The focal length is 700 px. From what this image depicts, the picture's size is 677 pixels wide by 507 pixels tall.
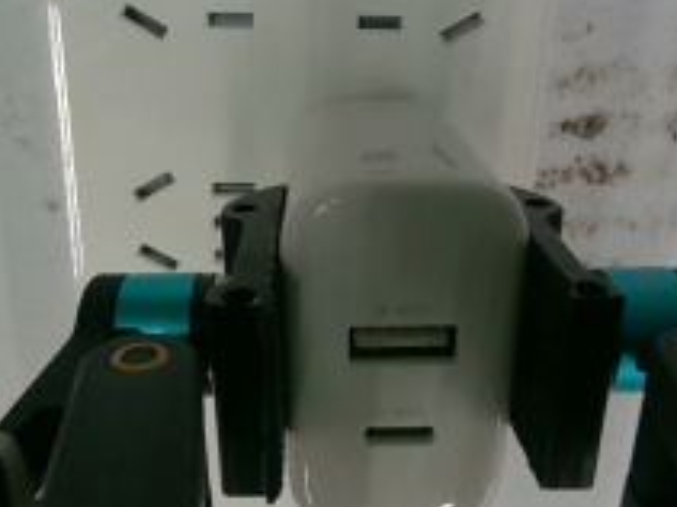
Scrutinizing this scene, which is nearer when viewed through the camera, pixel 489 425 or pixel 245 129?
pixel 489 425

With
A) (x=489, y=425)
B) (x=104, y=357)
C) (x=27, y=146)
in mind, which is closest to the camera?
(x=104, y=357)

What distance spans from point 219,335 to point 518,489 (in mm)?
140

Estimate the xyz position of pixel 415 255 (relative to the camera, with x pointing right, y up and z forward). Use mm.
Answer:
(9, 0, 85)

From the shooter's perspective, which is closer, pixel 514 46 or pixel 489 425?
pixel 489 425

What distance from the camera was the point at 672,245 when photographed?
0.17m

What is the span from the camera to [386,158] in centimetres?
8.6

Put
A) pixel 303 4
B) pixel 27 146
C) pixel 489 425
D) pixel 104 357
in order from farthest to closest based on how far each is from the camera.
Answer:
pixel 27 146
pixel 303 4
pixel 489 425
pixel 104 357

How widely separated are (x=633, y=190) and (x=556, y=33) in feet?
0.14

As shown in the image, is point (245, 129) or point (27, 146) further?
point (27, 146)

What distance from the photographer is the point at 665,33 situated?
0.499 ft

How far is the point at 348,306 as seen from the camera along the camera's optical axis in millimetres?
87

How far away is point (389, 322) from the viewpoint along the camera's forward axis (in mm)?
88

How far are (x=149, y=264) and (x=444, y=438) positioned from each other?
65mm

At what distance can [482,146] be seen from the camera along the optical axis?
129mm

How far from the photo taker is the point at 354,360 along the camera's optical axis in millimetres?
89

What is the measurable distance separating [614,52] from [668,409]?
104 millimetres

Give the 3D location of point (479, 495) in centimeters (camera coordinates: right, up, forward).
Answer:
(1.9, -3.4, 9.7)

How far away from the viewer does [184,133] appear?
0.12 m

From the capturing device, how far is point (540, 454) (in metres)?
0.09

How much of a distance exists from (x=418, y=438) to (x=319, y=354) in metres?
0.02

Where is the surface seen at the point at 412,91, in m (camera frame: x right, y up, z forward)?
(0.013, 0.029, 0.123)

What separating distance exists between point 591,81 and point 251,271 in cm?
10.3
